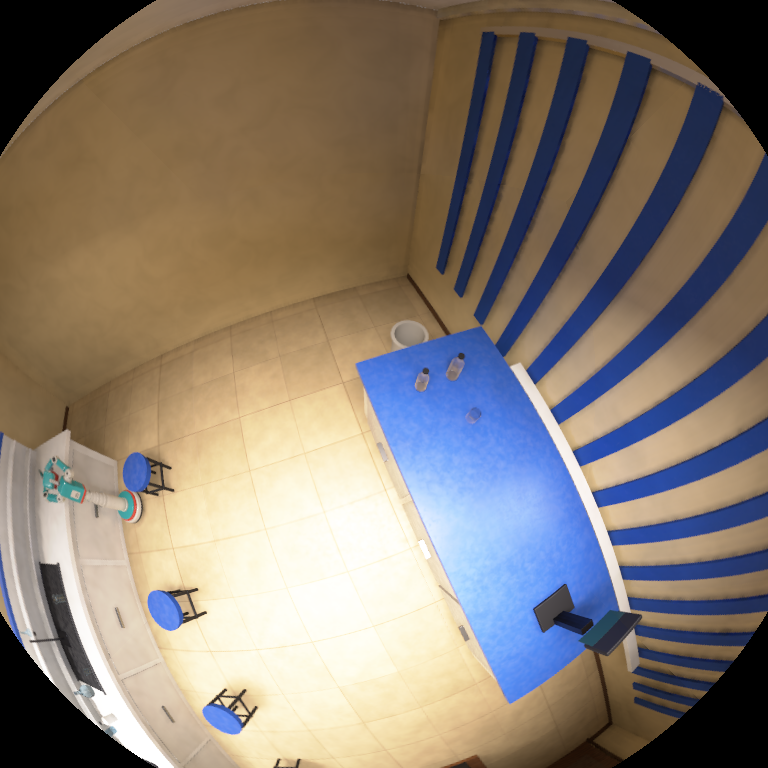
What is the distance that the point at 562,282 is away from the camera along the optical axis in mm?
1426

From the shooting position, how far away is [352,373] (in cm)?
291.0

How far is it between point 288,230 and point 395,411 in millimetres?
2242

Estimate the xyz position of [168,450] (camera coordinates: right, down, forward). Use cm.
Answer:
(-246.9, 76.2, 232.7)

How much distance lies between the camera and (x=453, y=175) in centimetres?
191.9

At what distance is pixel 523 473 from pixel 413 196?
9.969 feet

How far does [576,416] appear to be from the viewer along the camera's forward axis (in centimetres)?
164.8

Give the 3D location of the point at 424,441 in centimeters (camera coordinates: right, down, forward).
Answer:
(25.9, 36.8, 168.4)

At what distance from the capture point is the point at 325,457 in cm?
246.1

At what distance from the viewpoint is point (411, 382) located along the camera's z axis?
1.883m

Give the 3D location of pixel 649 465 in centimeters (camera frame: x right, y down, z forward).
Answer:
(167.1, 51.3, 104.6)

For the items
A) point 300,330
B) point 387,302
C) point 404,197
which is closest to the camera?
point 404,197

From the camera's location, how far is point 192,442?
240.7 centimetres

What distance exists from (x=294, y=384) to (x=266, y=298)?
1.257 m

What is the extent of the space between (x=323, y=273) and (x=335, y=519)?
2.816 metres

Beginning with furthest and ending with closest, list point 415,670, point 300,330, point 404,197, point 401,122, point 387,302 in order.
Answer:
1. point 387,302
2. point 300,330
3. point 404,197
4. point 401,122
5. point 415,670

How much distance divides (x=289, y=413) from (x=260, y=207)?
2149mm

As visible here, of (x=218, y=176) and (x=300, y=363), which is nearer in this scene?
(x=218, y=176)

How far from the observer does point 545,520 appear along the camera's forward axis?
1430 mm

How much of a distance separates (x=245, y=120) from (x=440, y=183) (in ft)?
6.406

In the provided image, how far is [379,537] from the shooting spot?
6.992 feet

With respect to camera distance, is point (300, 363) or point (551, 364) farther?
point (300, 363)

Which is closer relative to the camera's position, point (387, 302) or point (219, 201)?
point (219, 201)
